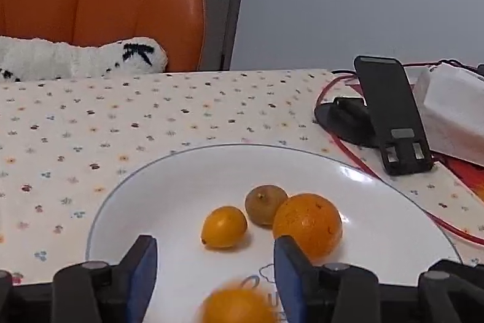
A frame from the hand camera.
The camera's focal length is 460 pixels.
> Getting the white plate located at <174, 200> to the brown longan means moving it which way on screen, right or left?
right
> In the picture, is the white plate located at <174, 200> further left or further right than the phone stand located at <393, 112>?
left
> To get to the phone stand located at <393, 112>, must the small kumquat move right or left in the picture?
right
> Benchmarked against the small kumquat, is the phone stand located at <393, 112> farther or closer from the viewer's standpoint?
farther
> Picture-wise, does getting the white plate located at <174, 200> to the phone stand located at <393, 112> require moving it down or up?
up
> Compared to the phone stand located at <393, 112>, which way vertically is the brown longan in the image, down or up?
down
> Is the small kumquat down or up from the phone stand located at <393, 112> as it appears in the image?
down
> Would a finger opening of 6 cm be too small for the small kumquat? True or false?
false
